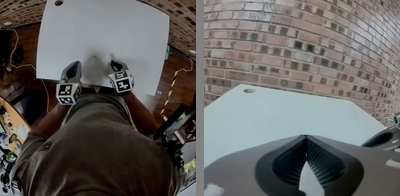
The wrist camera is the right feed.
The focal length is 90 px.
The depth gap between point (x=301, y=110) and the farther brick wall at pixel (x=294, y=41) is 7.0 cm.
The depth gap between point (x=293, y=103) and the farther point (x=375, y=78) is 22.2 cm.
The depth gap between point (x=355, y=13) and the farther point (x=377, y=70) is 20.9 cm.
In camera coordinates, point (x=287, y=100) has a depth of 43.4 cm.
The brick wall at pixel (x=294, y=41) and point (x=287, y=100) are 33.8 cm apart.
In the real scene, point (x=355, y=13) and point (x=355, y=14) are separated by 0.6 cm, point to point.
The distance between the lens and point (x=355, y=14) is 41.2 cm.
